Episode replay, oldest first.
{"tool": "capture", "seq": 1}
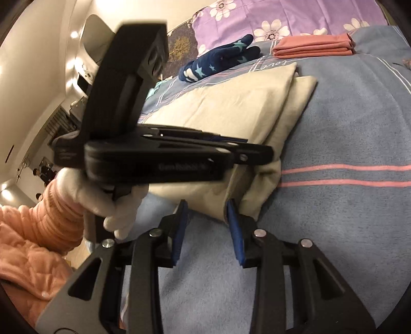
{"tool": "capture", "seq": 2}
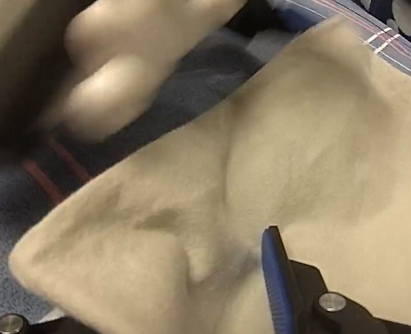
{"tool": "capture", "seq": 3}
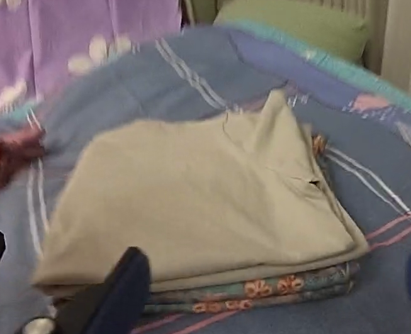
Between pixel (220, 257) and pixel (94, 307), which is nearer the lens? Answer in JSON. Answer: {"value": "pixel (94, 307)"}
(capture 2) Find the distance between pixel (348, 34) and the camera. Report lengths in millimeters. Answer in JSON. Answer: {"value_mm": 198}
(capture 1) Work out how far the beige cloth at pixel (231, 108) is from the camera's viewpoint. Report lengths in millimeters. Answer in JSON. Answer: {"value_mm": 243}
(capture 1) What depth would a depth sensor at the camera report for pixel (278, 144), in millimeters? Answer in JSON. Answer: {"value_mm": 146}
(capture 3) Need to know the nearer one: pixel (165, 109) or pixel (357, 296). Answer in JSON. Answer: {"value": "pixel (357, 296)"}
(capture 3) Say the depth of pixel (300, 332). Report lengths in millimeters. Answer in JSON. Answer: {"value_mm": 217}
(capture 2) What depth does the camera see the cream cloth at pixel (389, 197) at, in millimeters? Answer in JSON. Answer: {"value_mm": 140}
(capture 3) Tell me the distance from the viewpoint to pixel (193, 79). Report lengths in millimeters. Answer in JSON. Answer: {"value_mm": 659}
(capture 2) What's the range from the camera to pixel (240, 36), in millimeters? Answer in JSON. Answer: {"value_mm": 214}
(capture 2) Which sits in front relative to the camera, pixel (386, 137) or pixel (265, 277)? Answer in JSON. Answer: {"value": "pixel (265, 277)"}
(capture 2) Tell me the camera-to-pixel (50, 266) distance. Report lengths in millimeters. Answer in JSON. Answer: {"value_mm": 77}
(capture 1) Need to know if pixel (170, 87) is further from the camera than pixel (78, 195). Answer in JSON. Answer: {"value": true}
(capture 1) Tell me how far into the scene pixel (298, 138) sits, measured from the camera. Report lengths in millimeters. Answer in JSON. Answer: {"value_mm": 141}
